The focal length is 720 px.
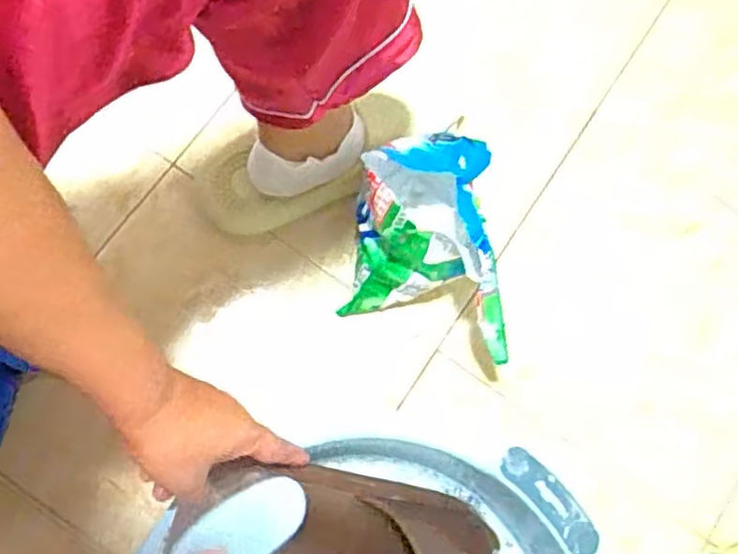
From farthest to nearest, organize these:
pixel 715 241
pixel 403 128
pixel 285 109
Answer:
pixel 715 241 → pixel 403 128 → pixel 285 109

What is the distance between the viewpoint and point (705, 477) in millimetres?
661

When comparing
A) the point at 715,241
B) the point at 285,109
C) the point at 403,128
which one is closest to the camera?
the point at 285,109

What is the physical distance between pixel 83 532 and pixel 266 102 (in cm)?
40.5

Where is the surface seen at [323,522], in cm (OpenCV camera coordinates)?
(-3.4, 18.5, 54.1)

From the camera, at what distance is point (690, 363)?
2.261 ft

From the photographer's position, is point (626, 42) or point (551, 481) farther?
point (626, 42)

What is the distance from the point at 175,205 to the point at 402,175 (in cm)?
22.3

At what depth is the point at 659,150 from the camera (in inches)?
29.42

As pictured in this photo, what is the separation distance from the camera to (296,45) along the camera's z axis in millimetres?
406

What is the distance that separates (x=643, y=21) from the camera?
2.582ft

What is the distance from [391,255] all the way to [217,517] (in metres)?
0.285

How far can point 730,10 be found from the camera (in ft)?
2.617

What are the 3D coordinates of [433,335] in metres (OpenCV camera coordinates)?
(0.061, 0.056, 0.690)

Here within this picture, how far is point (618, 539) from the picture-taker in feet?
2.139

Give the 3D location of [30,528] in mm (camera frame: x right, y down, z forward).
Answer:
(-290, 215, 616)

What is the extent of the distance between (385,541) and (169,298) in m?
0.296

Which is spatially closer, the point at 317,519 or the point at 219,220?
the point at 317,519

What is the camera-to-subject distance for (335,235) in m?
0.696

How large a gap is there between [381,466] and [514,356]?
0.178 meters

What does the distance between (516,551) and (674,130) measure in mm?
458

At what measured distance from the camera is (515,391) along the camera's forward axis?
69.3cm

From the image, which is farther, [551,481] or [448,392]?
[448,392]
